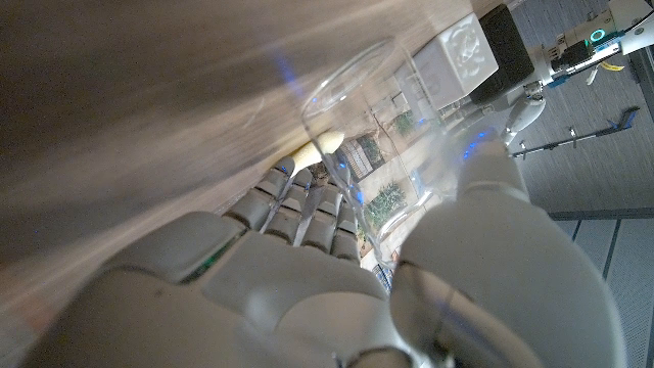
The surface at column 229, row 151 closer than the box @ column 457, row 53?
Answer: yes
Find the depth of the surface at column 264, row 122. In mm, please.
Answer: 104
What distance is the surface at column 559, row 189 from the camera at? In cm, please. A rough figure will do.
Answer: 186
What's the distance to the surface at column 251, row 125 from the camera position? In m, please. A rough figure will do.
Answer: 0.10
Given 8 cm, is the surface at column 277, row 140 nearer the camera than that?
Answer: no
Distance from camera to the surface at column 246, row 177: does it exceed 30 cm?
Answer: no
